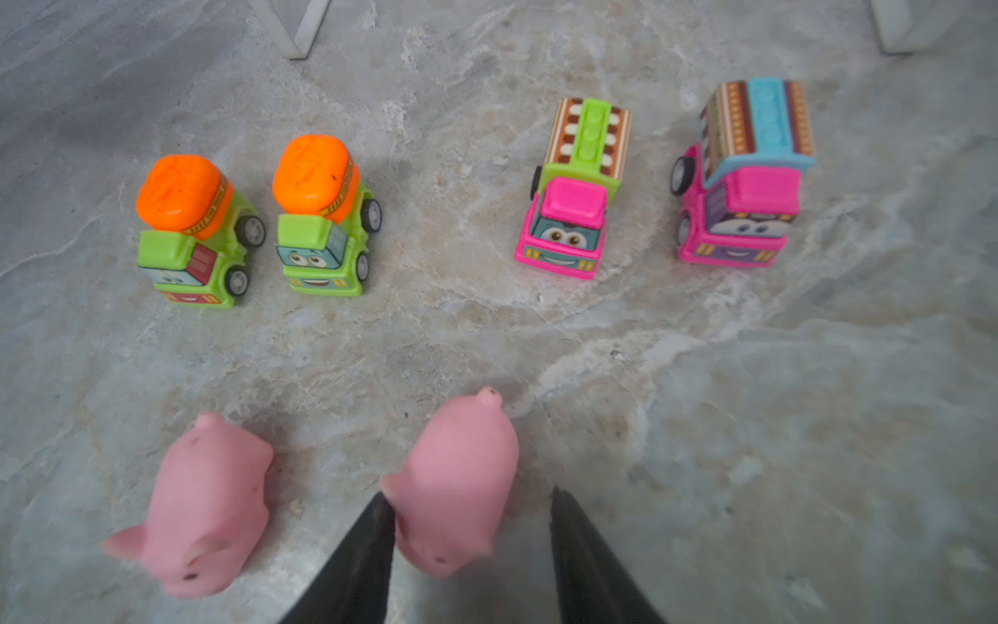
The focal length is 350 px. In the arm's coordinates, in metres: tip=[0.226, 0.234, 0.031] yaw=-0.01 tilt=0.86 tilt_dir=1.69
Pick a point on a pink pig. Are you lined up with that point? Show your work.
Pink pig: at (195, 538)
Spot straight below the gripper: (468, 511)
Error right in the image ≈ -0.076 m
Error up in the image ≈ -0.007 m
Image right, in the arm's axes = (cos(yaw), sin(yaw)) = (cos(-0.01), sin(-0.01)) = (1.000, -0.010)
Image up, in the arm's axes = (-sin(yaw), cos(yaw)) = (0.010, 1.000)
Move = error right · image right + error up · image up = -0.076 · (1.000, -0.010) + (-0.007) · (0.010, 1.000) = (-0.076, -0.006) m
New position = tip + move = (0.226, 0.234) + (-0.076, -0.006) = (0.150, 0.228) m
Length of the move = √((-0.076)² + (-0.006)²) = 0.076 m
Lined up (within 0.02 m)? 0.076 ≥ 0.02, so no
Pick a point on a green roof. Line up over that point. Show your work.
Green roof: at (164, 248)
Spot straight below the gripper: (468, 511)
Error right in the image ≈ -0.109 m
Error up in the image ≈ 0.080 m
Image right, in the arm's axes = (cos(yaw), sin(yaw)) = (cos(-0.01), sin(-0.01)) = (1.000, -0.010)
Image up, in the arm's axes = (-sin(yaw), cos(yaw)) = (0.010, 1.000)
Move = error right · image right + error up · image up = -0.109 · (1.000, -0.010) + 0.080 · (0.010, 1.000) = (-0.108, 0.081) m
New position = tip + move = (0.226, 0.234) + (-0.108, 0.081) = (0.118, 0.315) m
Length of the move = √((-0.108)² + 0.081²) = 0.135 m
Lined up before moving (within 0.02 m)? 0.135 ≥ 0.02, so no
